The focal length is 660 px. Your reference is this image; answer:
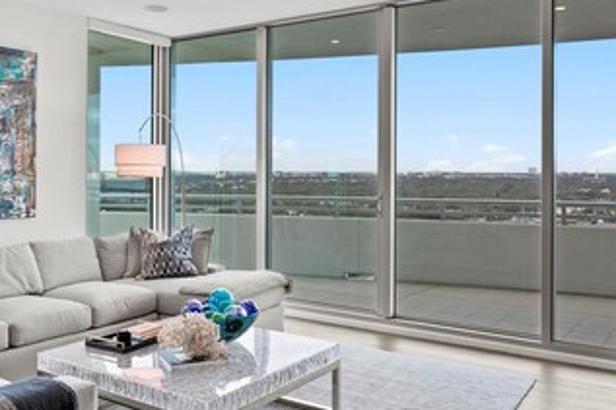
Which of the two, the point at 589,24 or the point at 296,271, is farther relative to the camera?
the point at 296,271

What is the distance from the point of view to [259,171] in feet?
21.5

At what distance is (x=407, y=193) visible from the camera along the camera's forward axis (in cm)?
583

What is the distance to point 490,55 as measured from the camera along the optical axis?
5.42 meters

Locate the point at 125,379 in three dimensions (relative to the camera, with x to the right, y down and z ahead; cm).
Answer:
(-84, 79, 302)

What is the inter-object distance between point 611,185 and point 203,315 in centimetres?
319

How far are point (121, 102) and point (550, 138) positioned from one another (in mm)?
3948

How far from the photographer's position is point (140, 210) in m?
6.80

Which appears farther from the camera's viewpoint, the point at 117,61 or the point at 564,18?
the point at 117,61

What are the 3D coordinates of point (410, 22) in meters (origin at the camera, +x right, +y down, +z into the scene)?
(0.87, -1.57, 5.69)

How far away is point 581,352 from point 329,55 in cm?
318

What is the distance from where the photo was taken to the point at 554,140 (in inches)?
202

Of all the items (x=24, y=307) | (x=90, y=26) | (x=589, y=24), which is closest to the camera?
(x=24, y=307)

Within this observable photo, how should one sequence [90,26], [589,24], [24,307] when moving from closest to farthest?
1. [24,307]
2. [589,24]
3. [90,26]

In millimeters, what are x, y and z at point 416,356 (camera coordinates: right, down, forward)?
(764, 1081, 5014)

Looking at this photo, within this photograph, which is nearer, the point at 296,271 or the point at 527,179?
the point at 527,179

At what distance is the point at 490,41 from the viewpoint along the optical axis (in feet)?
17.7

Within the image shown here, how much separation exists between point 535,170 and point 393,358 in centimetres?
180

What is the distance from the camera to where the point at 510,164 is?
5384 millimetres

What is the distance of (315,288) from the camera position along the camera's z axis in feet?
21.0

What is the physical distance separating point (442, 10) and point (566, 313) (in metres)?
2.55

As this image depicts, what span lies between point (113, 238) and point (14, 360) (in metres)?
1.77

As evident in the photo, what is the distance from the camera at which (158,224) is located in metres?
6.97
